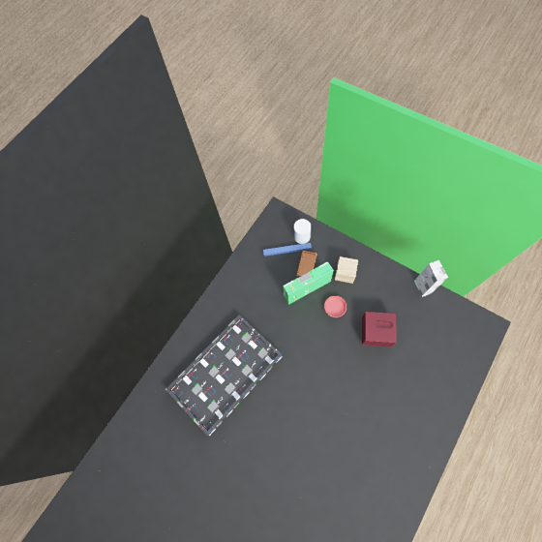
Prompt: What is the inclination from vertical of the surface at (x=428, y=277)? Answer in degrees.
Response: 0

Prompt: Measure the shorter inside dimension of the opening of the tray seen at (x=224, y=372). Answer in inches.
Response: 5.2

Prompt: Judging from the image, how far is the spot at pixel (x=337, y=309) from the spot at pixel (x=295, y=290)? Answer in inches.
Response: 5.2

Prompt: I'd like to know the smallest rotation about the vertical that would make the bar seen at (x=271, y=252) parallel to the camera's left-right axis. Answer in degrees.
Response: 8

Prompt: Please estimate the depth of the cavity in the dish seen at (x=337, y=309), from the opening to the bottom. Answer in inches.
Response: 0.5

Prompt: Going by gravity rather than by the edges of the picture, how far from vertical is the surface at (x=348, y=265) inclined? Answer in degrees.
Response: 90

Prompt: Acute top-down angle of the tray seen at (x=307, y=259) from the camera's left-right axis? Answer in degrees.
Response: 76

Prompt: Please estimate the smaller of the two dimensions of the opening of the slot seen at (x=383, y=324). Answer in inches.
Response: 0.7

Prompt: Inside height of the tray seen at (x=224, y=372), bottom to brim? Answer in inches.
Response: 0.7

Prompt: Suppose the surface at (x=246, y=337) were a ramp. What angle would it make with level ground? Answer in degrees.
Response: 0

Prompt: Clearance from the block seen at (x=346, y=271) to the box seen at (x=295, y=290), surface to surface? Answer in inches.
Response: 0.5

